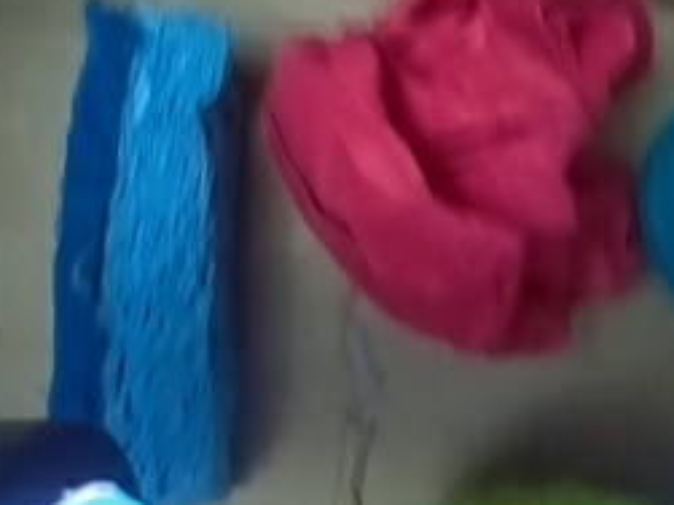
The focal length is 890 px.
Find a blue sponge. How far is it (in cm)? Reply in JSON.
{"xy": [154, 141], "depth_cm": 11.3}
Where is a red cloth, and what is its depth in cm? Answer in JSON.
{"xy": [428, 135], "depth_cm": 11.0}
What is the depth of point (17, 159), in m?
0.138
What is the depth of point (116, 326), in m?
0.111
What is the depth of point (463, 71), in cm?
11.1
